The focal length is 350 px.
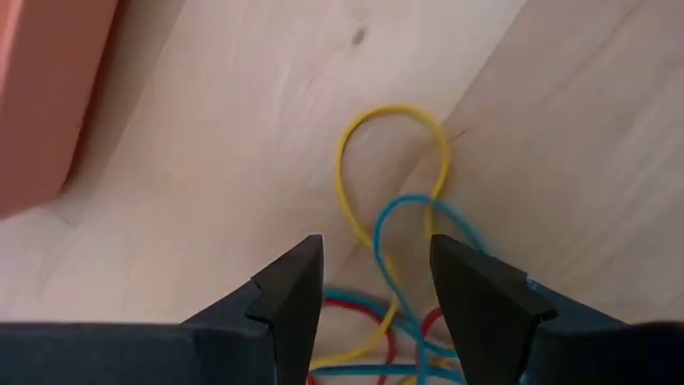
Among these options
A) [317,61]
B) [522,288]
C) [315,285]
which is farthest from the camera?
[317,61]

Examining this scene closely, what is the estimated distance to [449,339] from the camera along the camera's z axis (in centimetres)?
11.8

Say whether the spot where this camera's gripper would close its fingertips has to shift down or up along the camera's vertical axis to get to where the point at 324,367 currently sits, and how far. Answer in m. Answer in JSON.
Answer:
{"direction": "down", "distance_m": 0.043}

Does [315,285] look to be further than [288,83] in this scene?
No

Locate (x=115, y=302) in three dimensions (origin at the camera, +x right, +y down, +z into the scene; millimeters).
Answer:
(-88, 40, 131)

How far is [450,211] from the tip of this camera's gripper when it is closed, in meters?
0.028

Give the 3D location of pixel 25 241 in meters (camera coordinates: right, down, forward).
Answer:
(-0.123, 0.017, 0.132)

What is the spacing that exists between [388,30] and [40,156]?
0.112 metres

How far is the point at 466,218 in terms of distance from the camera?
0.112m

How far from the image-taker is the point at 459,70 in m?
0.106

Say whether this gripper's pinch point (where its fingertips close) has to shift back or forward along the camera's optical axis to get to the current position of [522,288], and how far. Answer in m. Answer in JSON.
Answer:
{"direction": "back", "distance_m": 0.040}

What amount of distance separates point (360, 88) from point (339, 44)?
1.5cm

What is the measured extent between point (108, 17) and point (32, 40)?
1.05 inches

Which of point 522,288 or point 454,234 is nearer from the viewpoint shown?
point 522,288

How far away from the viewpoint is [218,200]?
121 mm

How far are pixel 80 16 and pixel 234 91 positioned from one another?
0.044 meters

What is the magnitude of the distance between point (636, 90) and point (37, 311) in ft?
0.736

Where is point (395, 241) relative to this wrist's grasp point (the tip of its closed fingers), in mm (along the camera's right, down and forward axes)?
(7, -4, 6)

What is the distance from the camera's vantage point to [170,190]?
0.122 metres

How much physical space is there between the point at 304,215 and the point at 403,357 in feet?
0.199

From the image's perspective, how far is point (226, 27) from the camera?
0.112m

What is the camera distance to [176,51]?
11.5 centimetres

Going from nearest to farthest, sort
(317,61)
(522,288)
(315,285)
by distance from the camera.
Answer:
(522,288)
(315,285)
(317,61)

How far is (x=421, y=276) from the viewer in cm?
11.6

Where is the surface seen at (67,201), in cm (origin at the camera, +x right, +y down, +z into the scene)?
(-10.3, 0.2, 12.7)

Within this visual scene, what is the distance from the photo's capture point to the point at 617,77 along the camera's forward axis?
0.101 metres
